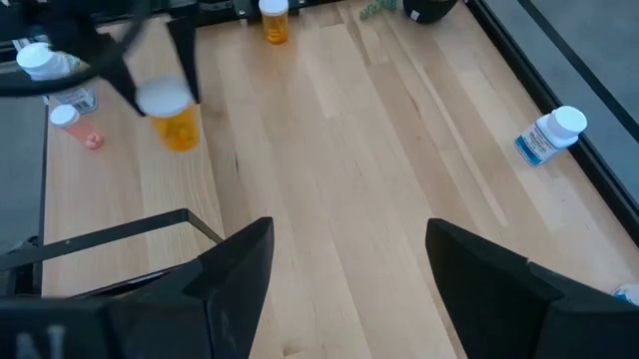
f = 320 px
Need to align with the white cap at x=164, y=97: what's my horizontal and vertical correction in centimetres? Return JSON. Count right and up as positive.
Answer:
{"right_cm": -14.7, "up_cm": 2.1}
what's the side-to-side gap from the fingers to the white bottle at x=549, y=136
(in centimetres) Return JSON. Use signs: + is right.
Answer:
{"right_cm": 29.5}
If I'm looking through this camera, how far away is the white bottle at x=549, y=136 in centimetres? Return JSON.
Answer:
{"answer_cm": 42.4}
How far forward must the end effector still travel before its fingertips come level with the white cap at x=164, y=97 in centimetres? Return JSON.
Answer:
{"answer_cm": 18.9}
